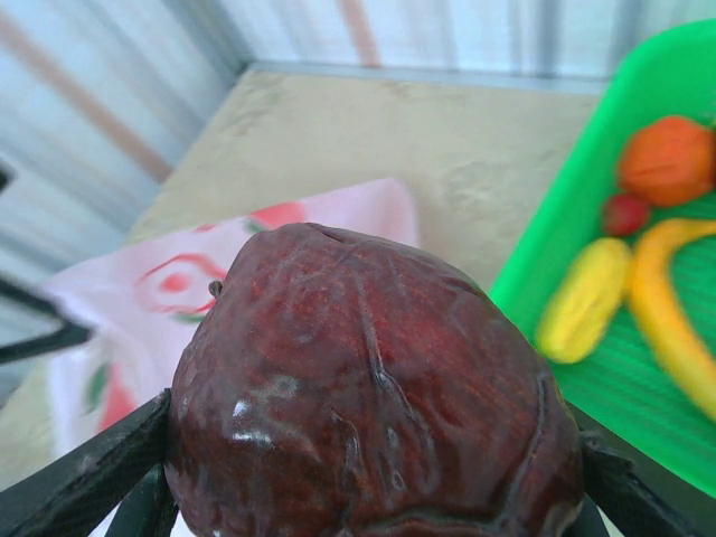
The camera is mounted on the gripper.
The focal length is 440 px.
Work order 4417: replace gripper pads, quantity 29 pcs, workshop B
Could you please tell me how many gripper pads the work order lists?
The work order lists 29 pcs.
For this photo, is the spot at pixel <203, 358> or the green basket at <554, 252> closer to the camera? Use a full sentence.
Of the spot at pixel <203, 358> and the green basket at <554, 252>, nearest the camera position is the spot at pixel <203, 358>.
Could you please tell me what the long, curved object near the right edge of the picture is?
It looks like a yellow banana.
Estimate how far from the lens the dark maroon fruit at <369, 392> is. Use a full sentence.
The dark maroon fruit at <369, 392> has a depth from the camera of 69 mm.
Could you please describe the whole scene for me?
A large, wrinkled dark red object is held up close to the camera between black gripper fingers. Behind it are a pale surface with a pink patterned cloth or sheet and a green container holding several colourful fruit-like items. Pale corrugated-looking panels run along the back and the left side.
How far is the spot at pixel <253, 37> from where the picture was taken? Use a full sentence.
The range from the camera to the spot at pixel <253, 37> is 771 mm.
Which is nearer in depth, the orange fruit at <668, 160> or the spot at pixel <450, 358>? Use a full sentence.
Between the orange fruit at <668, 160> and the spot at pixel <450, 358>, the one more in the foreground is the spot at pixel <450, 358>.
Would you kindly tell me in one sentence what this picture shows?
It shows a gripper holding a shiny, wrinkled item over a pale surface, with a pink patterned sheet and a bin of produce-like objects nearby.
